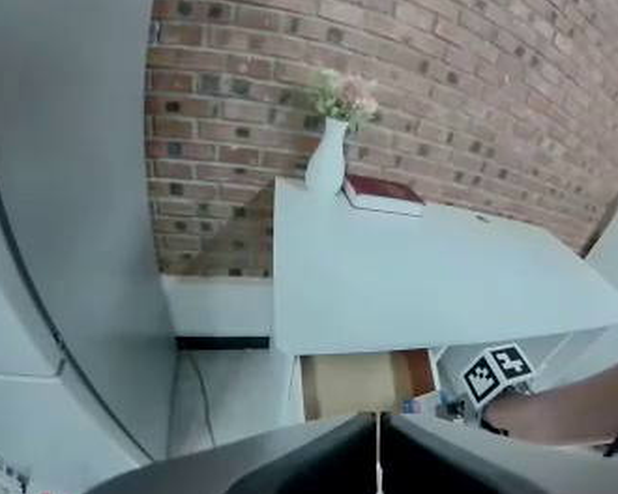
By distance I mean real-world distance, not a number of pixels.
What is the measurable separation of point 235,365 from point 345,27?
1328mm

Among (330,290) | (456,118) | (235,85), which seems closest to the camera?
(330,290)

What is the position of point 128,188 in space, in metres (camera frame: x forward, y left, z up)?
(0.691, 0.456, 0.151)

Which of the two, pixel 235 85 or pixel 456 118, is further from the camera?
pixel 456 118

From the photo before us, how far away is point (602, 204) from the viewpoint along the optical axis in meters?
1.175

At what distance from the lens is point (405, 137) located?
2.917 feet

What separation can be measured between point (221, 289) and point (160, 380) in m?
0.404

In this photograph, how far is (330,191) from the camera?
2.746ft

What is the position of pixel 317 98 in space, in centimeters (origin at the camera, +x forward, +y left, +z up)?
(70.6, -0.9, 38.5)

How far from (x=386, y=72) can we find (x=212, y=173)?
0.609m

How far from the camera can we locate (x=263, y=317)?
4.052ft

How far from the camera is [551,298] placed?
0.607m

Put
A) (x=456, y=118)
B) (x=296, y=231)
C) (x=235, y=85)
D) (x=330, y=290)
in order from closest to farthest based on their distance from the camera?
(x=330, y=290) → (x=296, y=231) → (x=235, y=85) → (x=456, y=118)

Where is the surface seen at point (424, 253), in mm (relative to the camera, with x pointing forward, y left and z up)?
(673, -289, -13)

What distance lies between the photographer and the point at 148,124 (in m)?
0.795

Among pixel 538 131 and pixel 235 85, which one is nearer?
pixel 235 85

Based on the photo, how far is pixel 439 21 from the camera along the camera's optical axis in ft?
2.239

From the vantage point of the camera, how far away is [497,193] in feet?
3.473

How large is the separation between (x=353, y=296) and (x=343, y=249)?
0.499 feet

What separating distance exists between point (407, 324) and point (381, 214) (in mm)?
439

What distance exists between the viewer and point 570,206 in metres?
1.155

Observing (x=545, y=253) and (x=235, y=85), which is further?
(x=545, y=253)

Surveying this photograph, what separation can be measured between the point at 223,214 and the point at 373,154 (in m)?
0.540
